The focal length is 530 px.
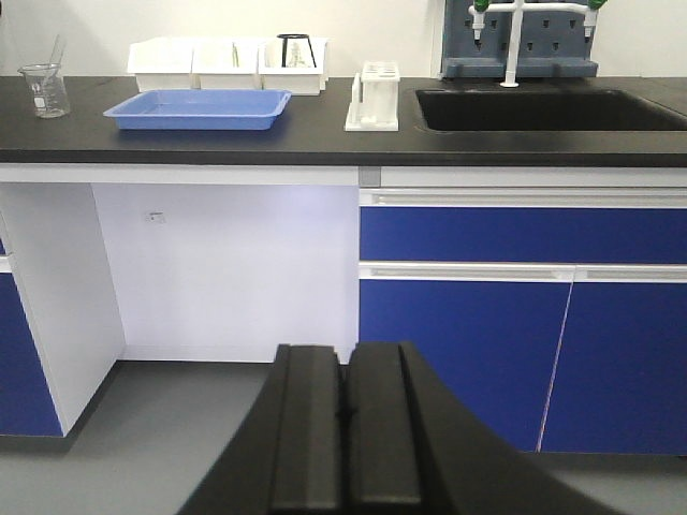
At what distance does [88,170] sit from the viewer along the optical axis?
91.5 cm

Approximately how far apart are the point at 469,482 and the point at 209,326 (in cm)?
150.5

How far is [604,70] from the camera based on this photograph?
1.521m

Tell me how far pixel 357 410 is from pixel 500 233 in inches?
35.34

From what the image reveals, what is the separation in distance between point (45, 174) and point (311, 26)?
33.96 inches

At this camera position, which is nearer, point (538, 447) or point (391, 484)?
point (391, 484)

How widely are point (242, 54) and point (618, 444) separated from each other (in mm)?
1247

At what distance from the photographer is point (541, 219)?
0.930 meters

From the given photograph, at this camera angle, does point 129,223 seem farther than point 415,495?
Yes

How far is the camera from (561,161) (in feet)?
2.821

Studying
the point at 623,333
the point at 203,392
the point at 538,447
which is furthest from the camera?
the point at 203,392

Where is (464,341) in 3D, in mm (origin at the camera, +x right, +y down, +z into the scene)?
(239, 195, 1044)

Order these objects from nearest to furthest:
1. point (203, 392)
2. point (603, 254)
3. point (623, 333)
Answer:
point (603, 254), point (623, 333), point (203, 392)

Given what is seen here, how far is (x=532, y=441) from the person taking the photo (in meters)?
1.144

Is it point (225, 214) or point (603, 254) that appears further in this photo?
point (225, 214)

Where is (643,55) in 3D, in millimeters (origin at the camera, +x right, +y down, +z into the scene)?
(844, -528, 1499)

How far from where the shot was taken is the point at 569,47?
4.789ft

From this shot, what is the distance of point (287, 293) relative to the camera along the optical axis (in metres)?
1.447

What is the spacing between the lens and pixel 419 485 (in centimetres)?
7.7

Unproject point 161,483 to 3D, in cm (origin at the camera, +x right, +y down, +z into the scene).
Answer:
(-40.5, 54.1, 120.4)

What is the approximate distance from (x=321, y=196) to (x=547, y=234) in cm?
57.2

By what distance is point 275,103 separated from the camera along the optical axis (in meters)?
1.187

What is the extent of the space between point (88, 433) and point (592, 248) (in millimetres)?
1243
